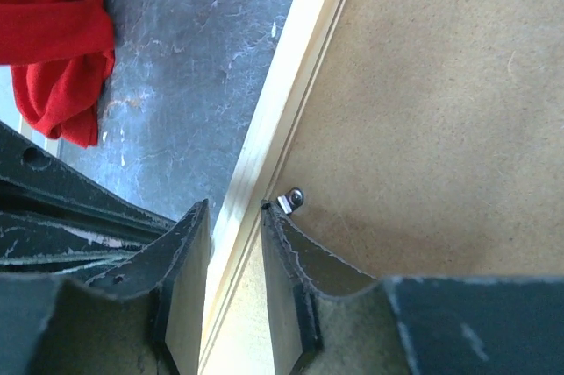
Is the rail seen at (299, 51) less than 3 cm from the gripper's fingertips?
nope
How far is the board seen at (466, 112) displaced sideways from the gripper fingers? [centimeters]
6.1 right
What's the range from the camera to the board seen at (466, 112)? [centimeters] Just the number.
9.9
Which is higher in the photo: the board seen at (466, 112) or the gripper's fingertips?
the board seen at (466, 112)
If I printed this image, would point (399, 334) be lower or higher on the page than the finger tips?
lower
